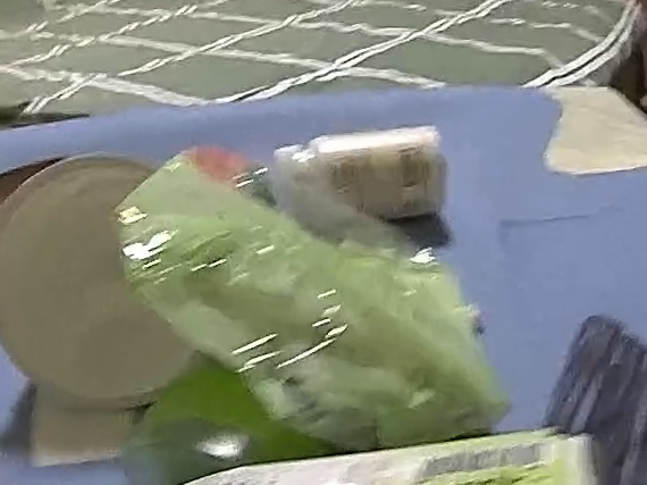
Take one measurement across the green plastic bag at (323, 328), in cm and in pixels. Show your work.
True size ≈ 11.7 cm
Endpoints: (120, 242), (503, 406)
Size in the image = √((503 − 120)² + (406 − 242)²) = 417 px
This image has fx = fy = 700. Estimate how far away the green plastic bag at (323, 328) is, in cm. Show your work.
Distance from the camera = focal length × true size ÷ size in the image = 700 × 11.7 ÷ 417 = 19.6 cm
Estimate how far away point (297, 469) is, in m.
0.15
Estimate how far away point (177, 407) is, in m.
0.20
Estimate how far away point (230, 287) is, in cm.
19.1
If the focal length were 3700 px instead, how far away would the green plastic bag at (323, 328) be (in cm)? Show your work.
Distance from the camera = focal length × true size ÷ size in the image = 3700 × 11.7 ÷ 417 = 103.8 cm
